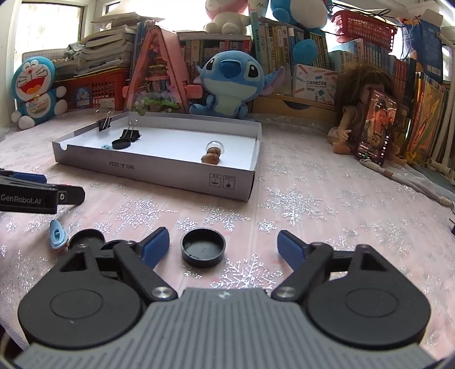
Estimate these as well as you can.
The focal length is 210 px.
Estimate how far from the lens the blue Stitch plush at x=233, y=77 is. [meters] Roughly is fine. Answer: 0.42 meters
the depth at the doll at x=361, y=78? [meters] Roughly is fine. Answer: 0.37 meters
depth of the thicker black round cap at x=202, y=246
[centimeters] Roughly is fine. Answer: 16 centimeters
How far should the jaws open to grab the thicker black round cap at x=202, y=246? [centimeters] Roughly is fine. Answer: 3 centimeters
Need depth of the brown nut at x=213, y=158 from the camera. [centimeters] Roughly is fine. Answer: 28 centimeters
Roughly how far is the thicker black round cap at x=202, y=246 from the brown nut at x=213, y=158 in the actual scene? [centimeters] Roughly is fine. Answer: 15 centimeters
